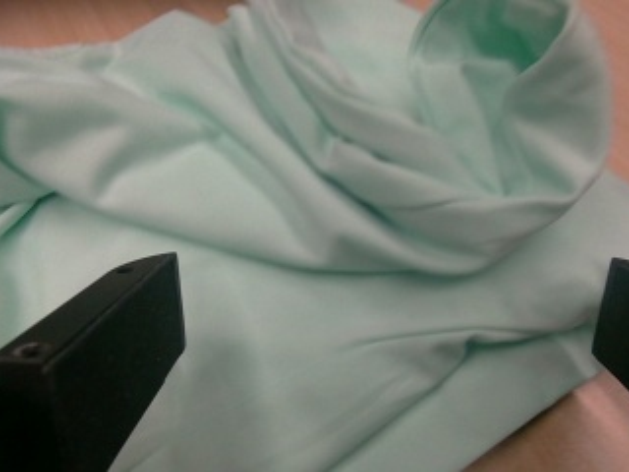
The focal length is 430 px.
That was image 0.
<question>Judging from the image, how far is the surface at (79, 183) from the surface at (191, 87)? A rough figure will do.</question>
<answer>Somewhere around 4 cm.</answer>
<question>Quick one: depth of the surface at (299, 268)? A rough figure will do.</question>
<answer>Roughly 9 cm.</answer>
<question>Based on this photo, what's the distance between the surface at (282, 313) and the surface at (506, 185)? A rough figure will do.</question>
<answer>About 6 cm apart.</answer>
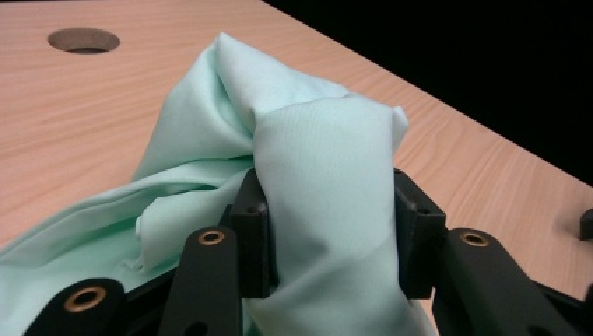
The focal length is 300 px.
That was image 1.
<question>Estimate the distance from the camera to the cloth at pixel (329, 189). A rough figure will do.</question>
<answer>Roughly 8 cm from the viewpoint.</answer>
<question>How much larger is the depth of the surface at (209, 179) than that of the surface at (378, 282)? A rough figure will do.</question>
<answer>It's 3 cm deeper.</answer>
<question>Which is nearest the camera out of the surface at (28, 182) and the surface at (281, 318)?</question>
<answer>Pretty sure it's the surface at (281, 318).</answer>
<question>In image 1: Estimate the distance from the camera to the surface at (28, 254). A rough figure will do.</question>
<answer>It's 10 cm away.</answer>
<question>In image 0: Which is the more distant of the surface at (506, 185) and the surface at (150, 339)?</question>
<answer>The more distant is the surface at (506, 185).</answer>
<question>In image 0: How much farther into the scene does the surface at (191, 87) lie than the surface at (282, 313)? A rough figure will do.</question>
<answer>4 cm, approximately.</answer>
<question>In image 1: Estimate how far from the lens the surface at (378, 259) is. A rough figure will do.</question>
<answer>Depth: 7 cm.</answer>
